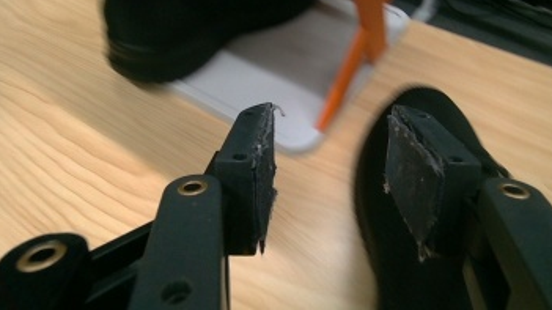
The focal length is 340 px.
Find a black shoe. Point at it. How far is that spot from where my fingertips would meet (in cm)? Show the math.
Where the fingertips would meet: at (331, 140), depth ≈ 11.2 cm
Black shoe: at (176, 11), depth ≈ 29.4 cm
Forward = object depth - fingertip depth = 29.4 - 11.2 = 18.2 cm
Right of the fingertips ≈ -11.9 cm
Down from the fingertips ≈ -10.1 cm
Straight-line distance = sqrt(forward^2 + right^2 + down^2) = sqrt(18.2^2 + (-11.9)^2 + (-10.1)^2) = 24.0 cm
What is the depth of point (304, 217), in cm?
25.3
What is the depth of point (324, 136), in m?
0.30
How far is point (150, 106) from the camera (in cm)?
31.6
